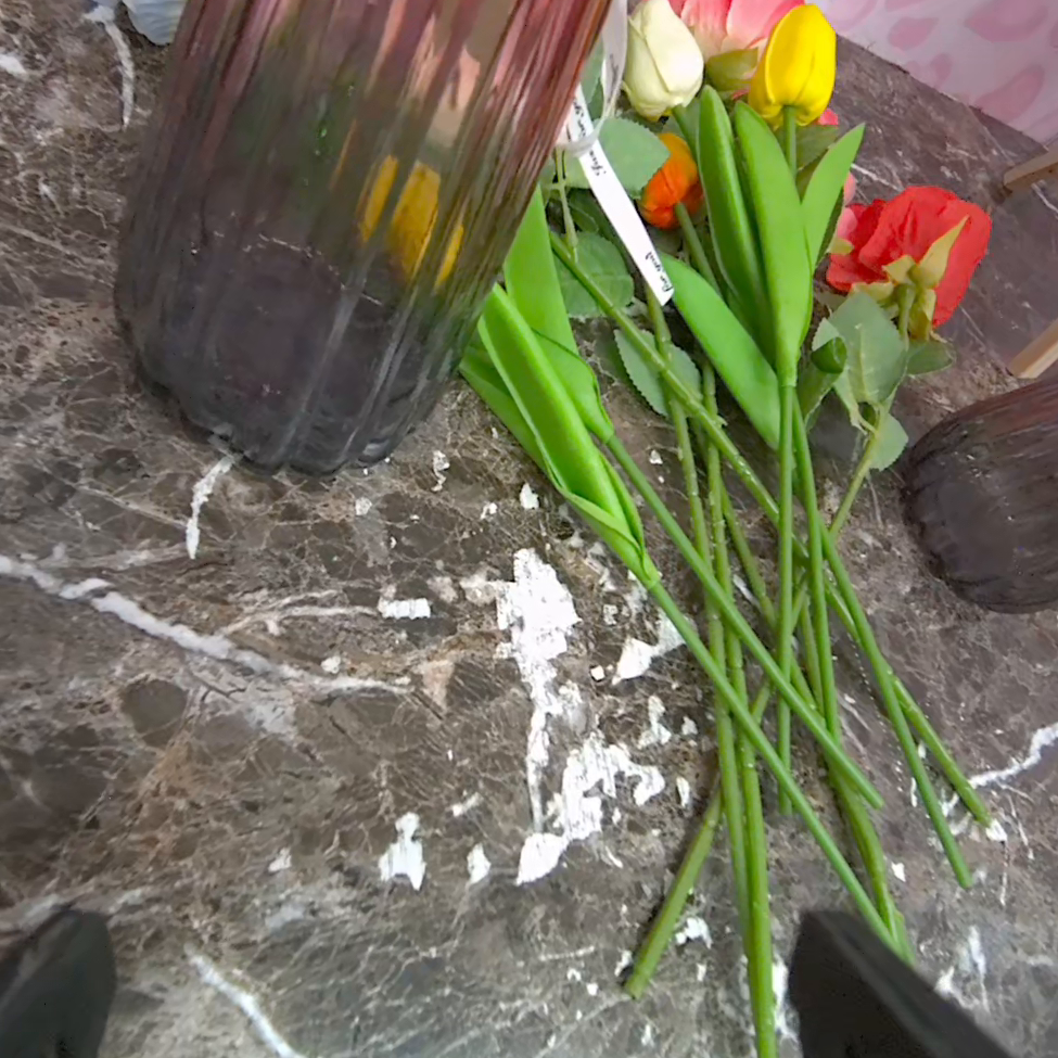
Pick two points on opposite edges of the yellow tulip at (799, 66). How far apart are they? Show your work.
Actual span ~ 4.6 cm
Opposite edges: (784, 109), (820, 11)
Span in the image = sqrt((820 - 784)**2 + (109 - 11)**2) = 104 px
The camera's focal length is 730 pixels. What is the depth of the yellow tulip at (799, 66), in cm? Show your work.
Distance from the camera = focal length * actual span / span in the image = 730 * 4.6 / 104 = 32.3 cm
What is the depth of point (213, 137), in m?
0.146
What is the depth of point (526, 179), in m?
0.155
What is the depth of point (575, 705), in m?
0.253
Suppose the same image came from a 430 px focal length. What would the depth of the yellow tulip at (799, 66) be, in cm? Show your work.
Distance from the camera = focal length * actual span / span in the image = 430 * 4.6 / 104 = 19.0 cm
